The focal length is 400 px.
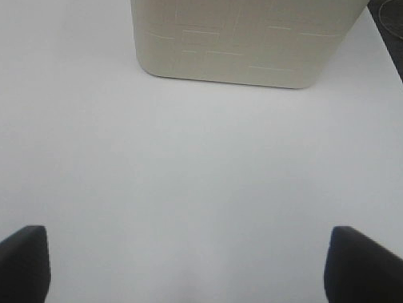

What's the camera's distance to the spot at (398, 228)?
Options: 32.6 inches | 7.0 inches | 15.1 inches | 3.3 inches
15.1 inches
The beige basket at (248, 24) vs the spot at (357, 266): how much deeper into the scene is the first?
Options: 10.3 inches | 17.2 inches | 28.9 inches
10.3 inches
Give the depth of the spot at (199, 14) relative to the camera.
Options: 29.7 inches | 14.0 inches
14.0 inches
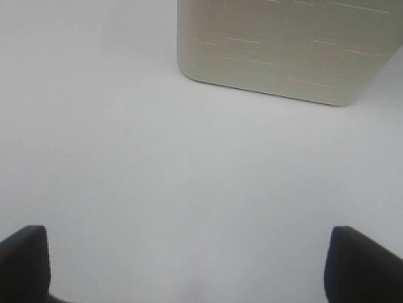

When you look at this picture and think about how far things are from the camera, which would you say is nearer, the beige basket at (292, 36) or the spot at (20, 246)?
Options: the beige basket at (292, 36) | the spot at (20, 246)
the spot at (20, 246)
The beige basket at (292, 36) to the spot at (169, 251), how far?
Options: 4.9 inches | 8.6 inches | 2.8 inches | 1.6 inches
8.6 inches
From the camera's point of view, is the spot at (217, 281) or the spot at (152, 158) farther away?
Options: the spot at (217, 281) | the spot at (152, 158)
the spot at (152, 158)
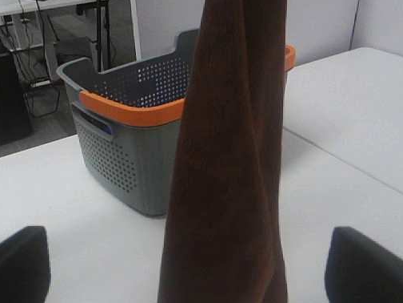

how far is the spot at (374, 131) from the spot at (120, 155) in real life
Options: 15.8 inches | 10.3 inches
15.8 inches
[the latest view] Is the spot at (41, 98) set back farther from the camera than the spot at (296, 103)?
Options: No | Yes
Yes
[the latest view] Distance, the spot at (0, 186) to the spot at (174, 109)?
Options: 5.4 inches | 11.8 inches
11.8 inches
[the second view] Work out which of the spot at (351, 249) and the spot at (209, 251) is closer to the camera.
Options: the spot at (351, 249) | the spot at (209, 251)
the spot at (351, 249)
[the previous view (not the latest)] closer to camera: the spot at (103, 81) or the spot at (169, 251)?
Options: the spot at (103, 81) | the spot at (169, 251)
the spot at (169, 251)
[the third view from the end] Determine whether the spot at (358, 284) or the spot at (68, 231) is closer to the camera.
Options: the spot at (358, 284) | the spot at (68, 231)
the spot at (358, 284)
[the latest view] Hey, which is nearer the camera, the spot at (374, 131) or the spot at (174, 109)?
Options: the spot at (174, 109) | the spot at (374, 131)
the spot at (174, 109)
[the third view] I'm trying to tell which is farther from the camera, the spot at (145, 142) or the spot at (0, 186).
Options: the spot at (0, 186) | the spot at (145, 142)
the spot at (0, 186)
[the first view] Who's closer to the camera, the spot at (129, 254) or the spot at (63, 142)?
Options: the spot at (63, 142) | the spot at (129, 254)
the spot at (129, 254)
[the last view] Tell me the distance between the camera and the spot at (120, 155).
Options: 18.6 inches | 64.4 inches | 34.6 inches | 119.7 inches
18.6 inches
